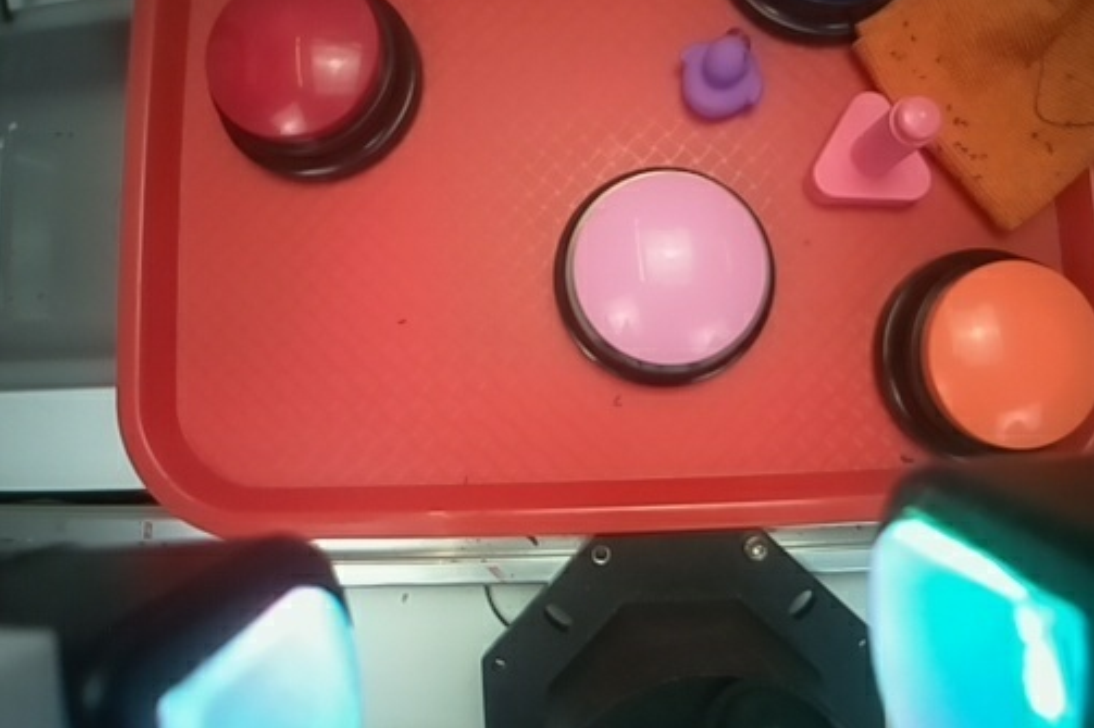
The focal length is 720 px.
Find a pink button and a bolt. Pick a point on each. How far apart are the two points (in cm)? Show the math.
Pink button: at (662, 272), depth ~ 26.4 cm
Bolt: at (886, 151), depth ~ 26.2 cm
Difference in the image plane ~ 9.4 cm
Depth difference = 26.4 - 26.2 = 0.2 cm
Straight-line distance = sqrt(difference in the image plane**2 + depth difference**2) = sqrt(9.4**2 + 0.2**2) = 9.4 cm
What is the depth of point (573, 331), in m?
0.284
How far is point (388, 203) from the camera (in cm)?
29.7
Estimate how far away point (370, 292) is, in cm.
29.4
